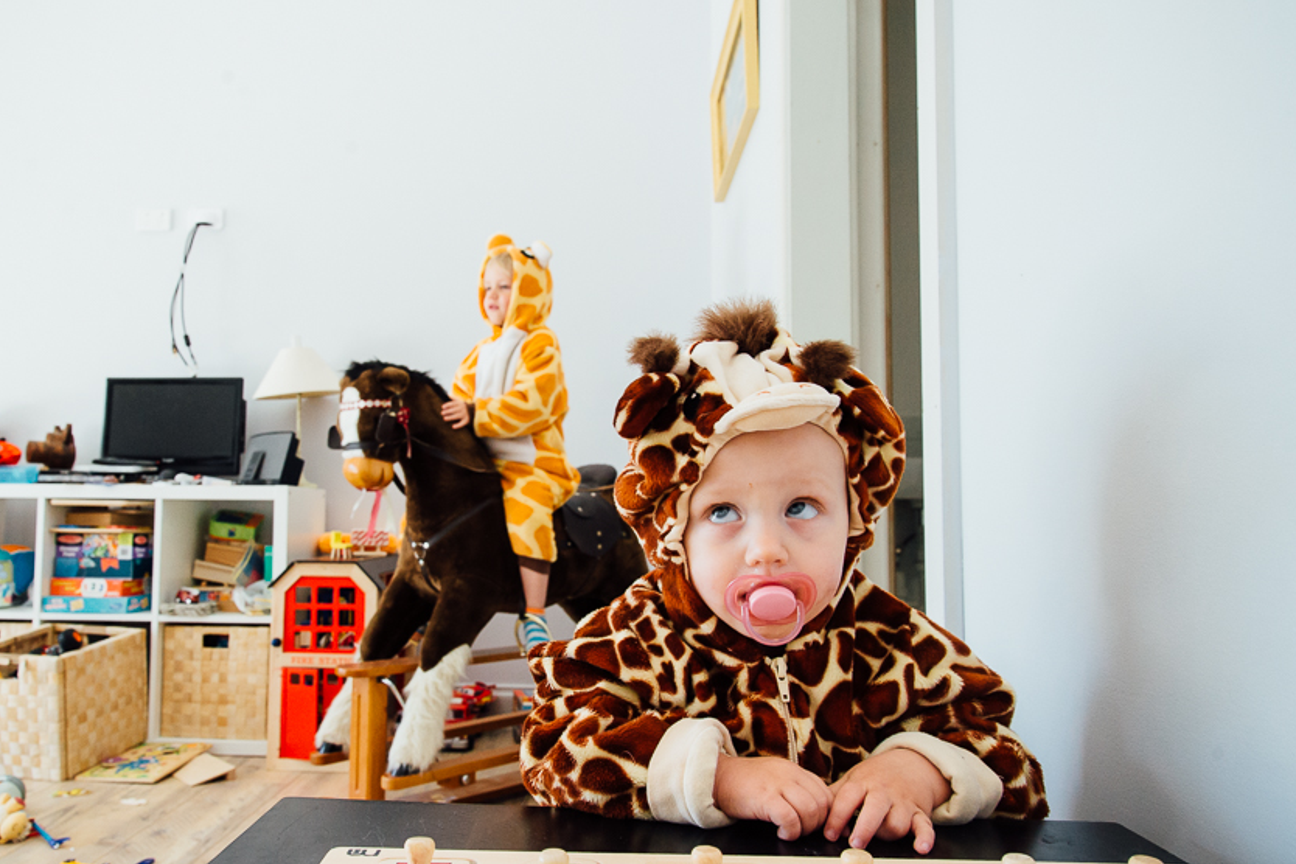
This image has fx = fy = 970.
### Which of the computer monitor and the child riding rocking horse near <519, 414> is the physically bigger object?
child riding rocking horse

### For my lab report, what is the width of the child riding rocking horse near <519, 414> (m)? Digits only.
0.26

### Any idea how far the woven storage basket near <52, 703> is from the computer monitor near <174, 423> (m)? Digits only.
0.98

### Seen from the camera, which is farther off, the computer monitor or the child riding rocking horse near <519, 414>?
computer monitor

